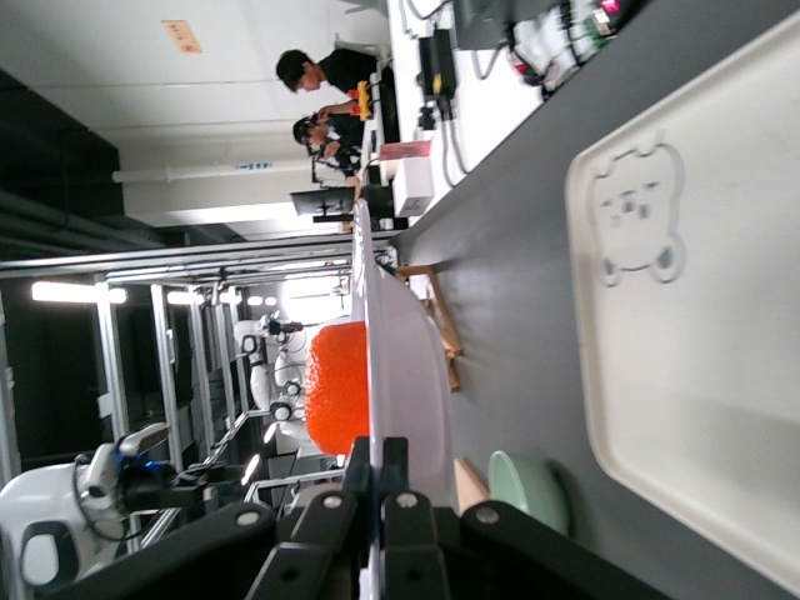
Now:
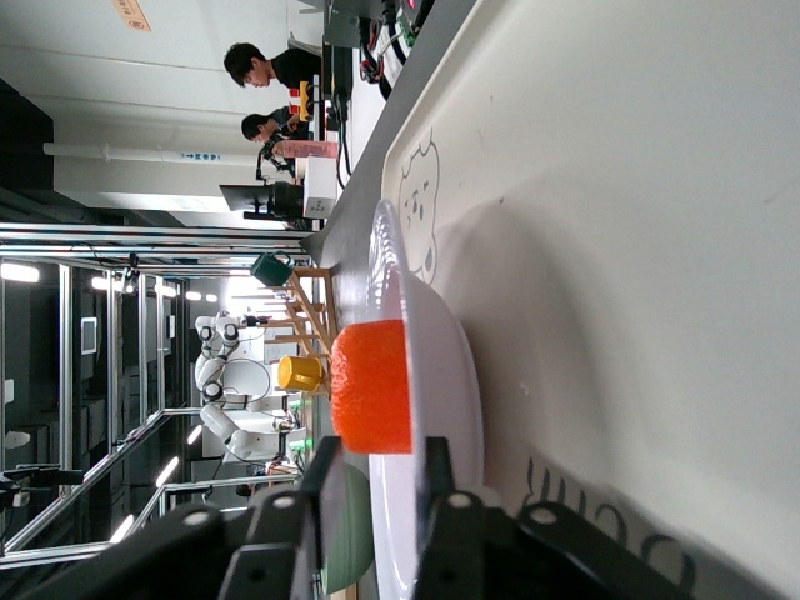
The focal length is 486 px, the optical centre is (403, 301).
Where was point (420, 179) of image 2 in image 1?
[638, 179]
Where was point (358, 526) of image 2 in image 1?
[555, 513]
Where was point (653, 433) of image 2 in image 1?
out of view
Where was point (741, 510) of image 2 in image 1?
out of view
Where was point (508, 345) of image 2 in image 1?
out of view
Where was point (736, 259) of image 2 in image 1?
out of view
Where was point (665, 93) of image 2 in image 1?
out of view
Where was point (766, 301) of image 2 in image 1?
out of view
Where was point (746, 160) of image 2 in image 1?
out of view
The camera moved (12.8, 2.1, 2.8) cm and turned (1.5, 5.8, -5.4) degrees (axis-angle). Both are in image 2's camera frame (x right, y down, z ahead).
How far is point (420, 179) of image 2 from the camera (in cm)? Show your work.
Same point in image 1: (638, 179)
Lens distortion: small
Without the rotation = (638, 179) rotated by (-1.5, -5.8, 5.4) degrees = (588, 217)
Shift in x = 588 - 420 = 168 px
Pixels from centre = 588 - 403 = 185 px
Depth = (focal length * move right - pixels from centre * move ahead) / shift = (486 * 12.8 - 185 * 2.8) / 168 = (6220.8 - 518) / 168 = 5702.8 / 168 = 33.9 cm
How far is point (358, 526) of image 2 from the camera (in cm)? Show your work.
Same point in image 1: (555, 513)
Lens distortion: small
Without the rotation = (555, 513) rotated by (-1.5, -5.8, 5.4) degrees = (483, 534)
Shift in x = 483 - 358 = 125 px
Pixels from centre = 483 - 403 = 80 px
Depth = (focal length * move right - pixels from centre * move ahead) / shift = (486 * 12.8 - 80 * 2.8) / 125 = (6220.8 - 224) / 125 = 5996.8 / 125 = 48.0 cm
